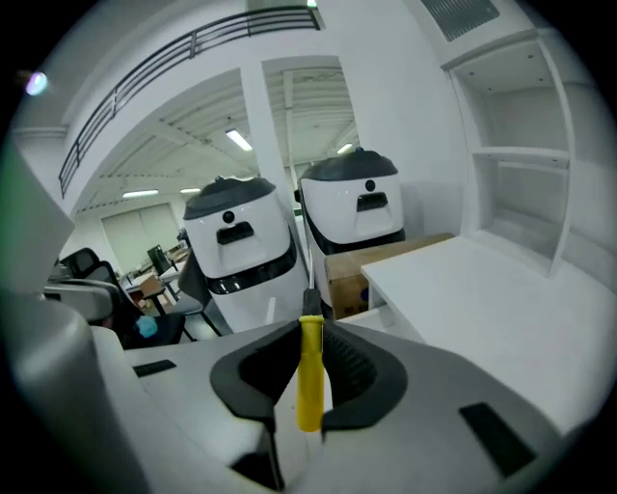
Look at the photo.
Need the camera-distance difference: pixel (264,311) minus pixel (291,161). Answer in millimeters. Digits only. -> -2990
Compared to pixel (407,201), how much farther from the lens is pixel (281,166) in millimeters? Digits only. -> 362
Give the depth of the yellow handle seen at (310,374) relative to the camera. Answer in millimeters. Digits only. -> 92
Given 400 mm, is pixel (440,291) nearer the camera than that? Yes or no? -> yes
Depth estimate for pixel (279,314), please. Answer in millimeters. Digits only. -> 823
